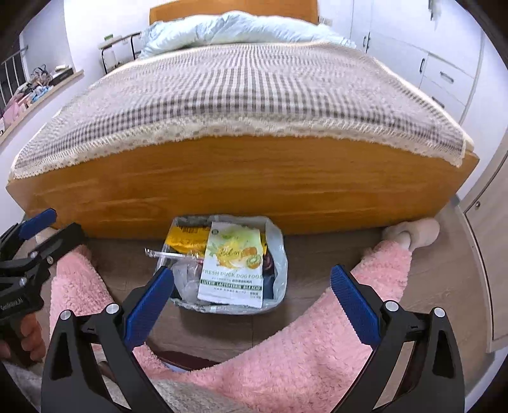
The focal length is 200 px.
Input: Compared with the pale sock, is the checked cover near 241,92 on the right or the left in the picture? Format: JSON
Output: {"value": "left"}
Input: To reach the yellow wrapper, does the pale sock need to go left or right, judging by the image? Format: JSON
Output: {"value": "left"}
Input: The white-and-green dog food packet is the target. Which way does the pale sock have to move in the image to reach it, right or left? Format: JSON
Output: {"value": "left"}
Input: Does the white-and-green dog food packet measure narrower than 26 centimeters? Format: JSON
Output: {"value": true}
Input: For reaching the white-and-green dog food packet, does the checked cover near 241,92 go up or down in the picture? Format: JSON
Output: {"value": "down"}
Input: The pale sock remains still. In the picture, must the checked cover near 241,92 travel down or up to get to it? Format: JSON
Output: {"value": "down"}
Input: which way does the checked cover near 241,92 move in the image to get to the yellow wrapper, up or down? Format: JSON
Output: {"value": "down"}
